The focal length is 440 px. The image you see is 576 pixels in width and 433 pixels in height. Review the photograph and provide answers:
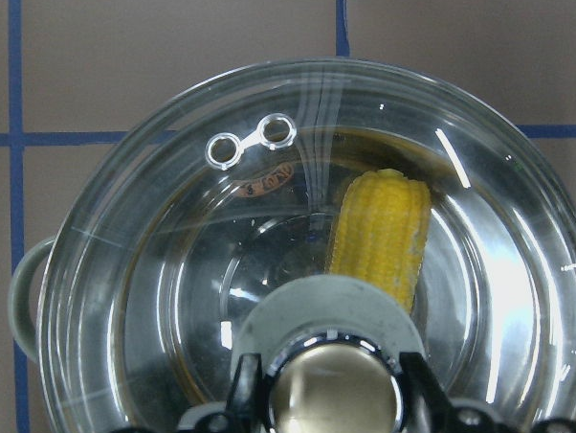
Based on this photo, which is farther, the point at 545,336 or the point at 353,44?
the point at 353,44

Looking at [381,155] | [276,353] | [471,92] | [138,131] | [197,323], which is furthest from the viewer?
[471,92]

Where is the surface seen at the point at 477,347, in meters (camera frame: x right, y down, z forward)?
(0.104, 0.072, 0.240)

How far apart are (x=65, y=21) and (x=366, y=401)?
1.120 ft

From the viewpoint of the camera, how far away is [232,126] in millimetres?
205

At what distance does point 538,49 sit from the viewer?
1.048 feet

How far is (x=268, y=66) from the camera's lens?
0.643 feet

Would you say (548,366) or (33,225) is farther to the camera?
(33,225)

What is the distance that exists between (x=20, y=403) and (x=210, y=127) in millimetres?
284

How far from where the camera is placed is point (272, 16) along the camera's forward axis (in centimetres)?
32.6

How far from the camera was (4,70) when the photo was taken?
0.335 meters

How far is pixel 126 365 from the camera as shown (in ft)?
0.716

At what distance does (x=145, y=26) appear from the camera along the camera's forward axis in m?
0.330

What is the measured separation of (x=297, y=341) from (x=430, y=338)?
0.504ft

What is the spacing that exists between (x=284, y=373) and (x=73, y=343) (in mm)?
113

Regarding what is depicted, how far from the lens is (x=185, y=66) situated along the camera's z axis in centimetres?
33.0

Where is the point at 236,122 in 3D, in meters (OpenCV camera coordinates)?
(-0.024, -0.043, 0.204)

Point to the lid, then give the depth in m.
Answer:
(180,256), 0.244 m
